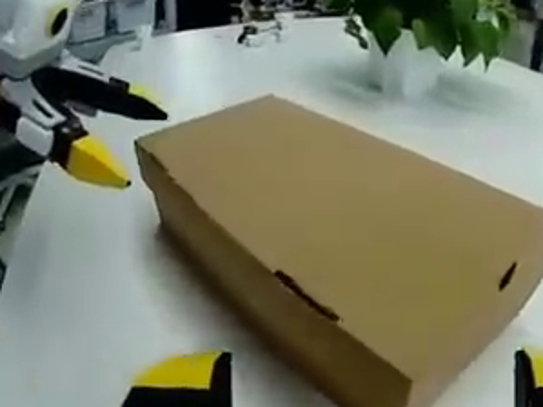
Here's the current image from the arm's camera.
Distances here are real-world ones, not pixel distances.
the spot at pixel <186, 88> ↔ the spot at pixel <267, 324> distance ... 66 centimetres.
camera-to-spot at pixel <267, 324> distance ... 23 centimetres.
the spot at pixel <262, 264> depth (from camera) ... 19 centimetres.
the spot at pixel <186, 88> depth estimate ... 78 centimetres.
